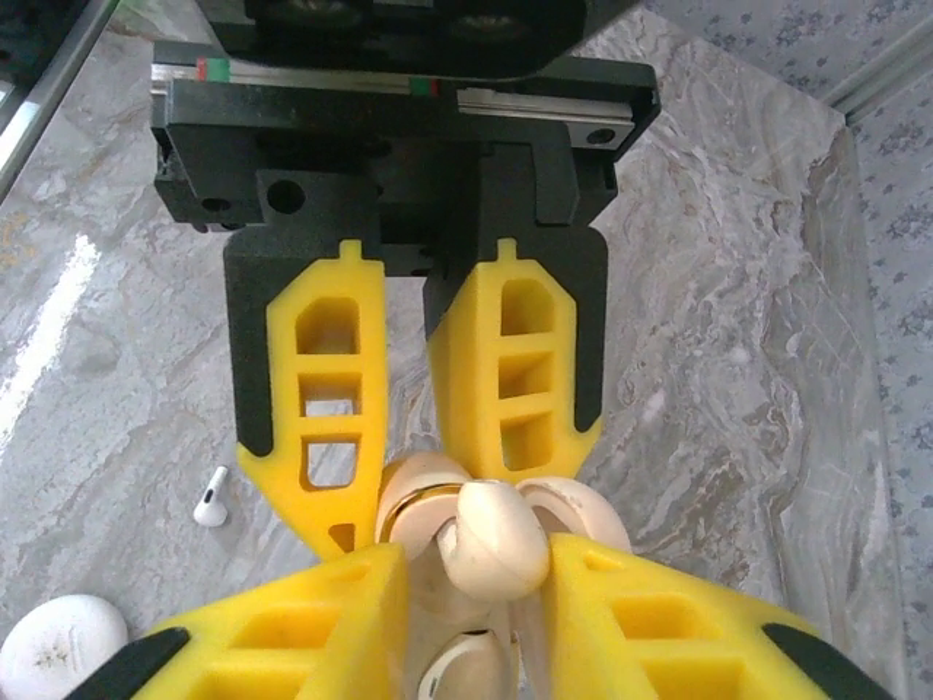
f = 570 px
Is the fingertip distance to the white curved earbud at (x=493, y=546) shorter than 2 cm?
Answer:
yep
